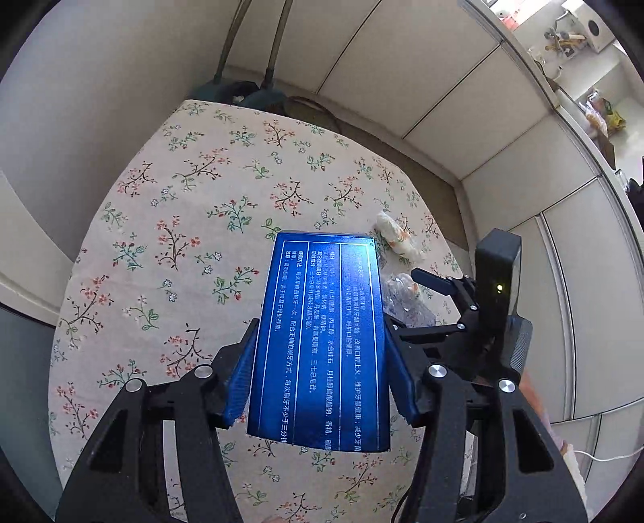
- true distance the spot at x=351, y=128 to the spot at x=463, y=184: 0.617 m
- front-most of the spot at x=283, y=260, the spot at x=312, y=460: the spot at x=283, y=260
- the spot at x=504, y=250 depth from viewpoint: 0.138 m
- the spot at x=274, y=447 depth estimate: 0.194 m
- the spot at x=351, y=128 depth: 0.903 m
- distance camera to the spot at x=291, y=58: 0.627 m
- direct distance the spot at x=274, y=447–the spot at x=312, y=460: 0.045 m
